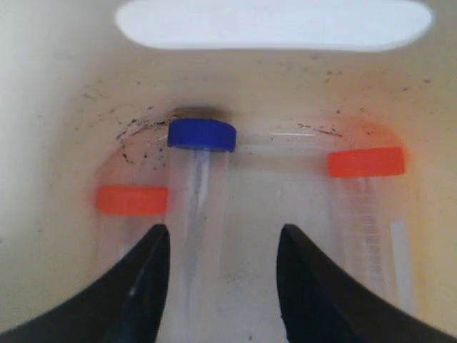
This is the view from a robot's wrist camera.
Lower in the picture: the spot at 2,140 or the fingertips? In the picture, the fingertips appear lower than the spot at 2,140.
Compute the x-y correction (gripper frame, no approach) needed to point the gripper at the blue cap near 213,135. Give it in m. Go 0.006 metres to the left and 0.023 metres up.
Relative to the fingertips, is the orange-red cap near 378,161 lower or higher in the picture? The orange-red cap near 378,161 is higher in the picture.
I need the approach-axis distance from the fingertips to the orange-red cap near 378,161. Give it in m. It's 0.055 metres.
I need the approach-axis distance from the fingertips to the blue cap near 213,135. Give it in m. It's 0.057 metres.
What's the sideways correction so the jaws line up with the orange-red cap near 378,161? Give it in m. 0.073 metres to the right, roughly.
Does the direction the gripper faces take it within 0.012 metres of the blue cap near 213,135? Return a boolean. False
